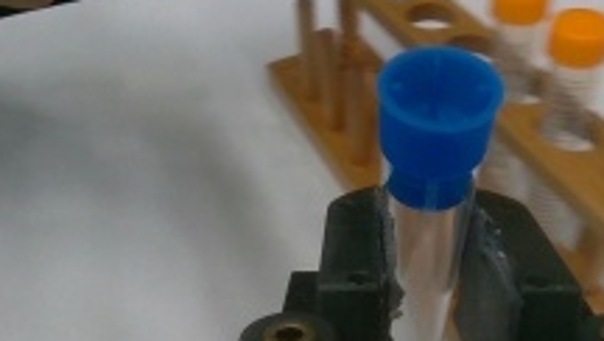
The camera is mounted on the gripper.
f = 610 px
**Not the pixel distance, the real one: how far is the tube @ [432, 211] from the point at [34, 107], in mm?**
about 368 mm

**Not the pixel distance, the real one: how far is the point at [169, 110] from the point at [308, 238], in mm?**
about 138 mm

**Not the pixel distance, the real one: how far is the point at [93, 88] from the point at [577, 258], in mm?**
about 311 mm

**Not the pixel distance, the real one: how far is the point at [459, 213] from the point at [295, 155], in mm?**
about 267 mm

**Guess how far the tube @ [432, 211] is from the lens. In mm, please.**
about 75 mm

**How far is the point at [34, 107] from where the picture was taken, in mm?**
about 394 mm

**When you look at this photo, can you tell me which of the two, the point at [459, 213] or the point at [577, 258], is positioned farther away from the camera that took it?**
the point at [577, 258]

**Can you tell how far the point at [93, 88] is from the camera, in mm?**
about 404 mm

